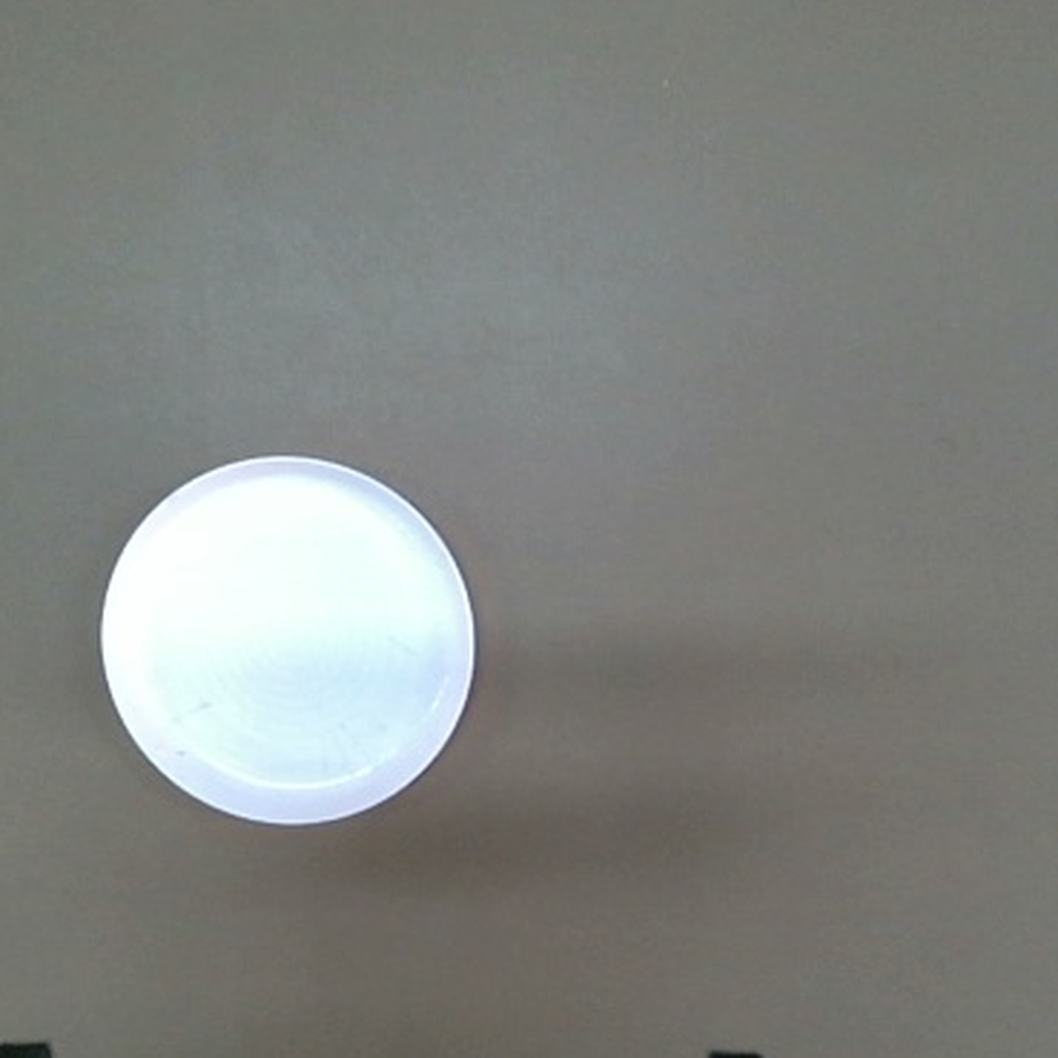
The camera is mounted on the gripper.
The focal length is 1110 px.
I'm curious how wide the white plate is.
About 7.3 inches.
